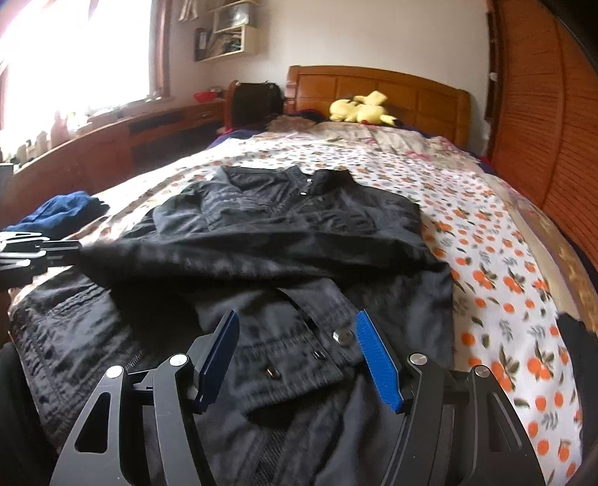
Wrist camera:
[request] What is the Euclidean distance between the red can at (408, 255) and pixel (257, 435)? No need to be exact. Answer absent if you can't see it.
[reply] absent
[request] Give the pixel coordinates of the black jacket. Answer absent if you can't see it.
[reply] (282, 239)
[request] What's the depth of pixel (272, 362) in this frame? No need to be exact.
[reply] Maybe 16 cm.
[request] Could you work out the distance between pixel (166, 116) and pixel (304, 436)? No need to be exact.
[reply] That's roughly 173 cm.
